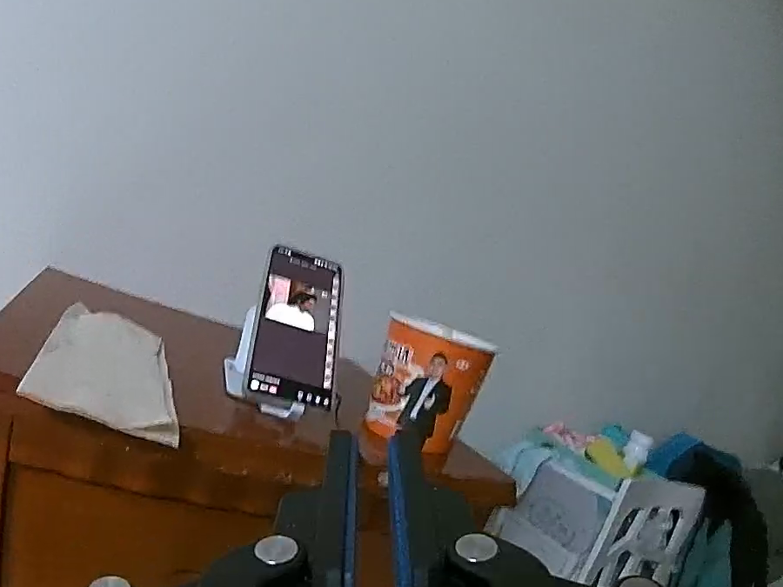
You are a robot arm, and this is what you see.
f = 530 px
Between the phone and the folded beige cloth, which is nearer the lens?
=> the folded beige cloth
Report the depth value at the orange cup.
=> 467mm
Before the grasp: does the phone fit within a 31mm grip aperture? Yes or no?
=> no
